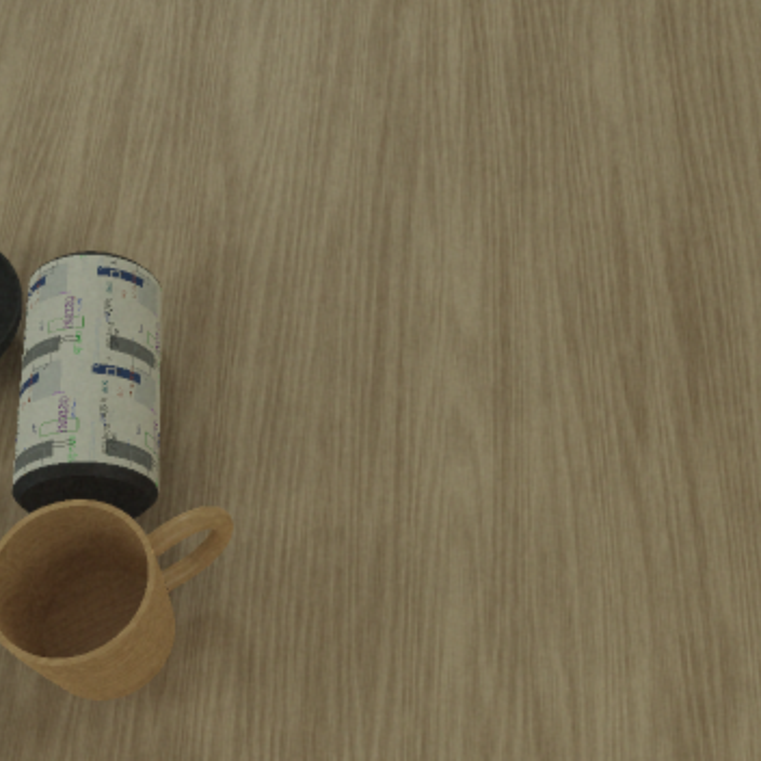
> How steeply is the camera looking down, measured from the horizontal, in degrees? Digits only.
61
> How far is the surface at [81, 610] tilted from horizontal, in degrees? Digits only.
0
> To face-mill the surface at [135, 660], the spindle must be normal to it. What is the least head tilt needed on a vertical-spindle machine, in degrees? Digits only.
86
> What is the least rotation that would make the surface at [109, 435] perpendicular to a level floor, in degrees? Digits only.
59
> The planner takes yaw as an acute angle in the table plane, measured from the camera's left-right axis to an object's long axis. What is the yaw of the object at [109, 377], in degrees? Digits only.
85
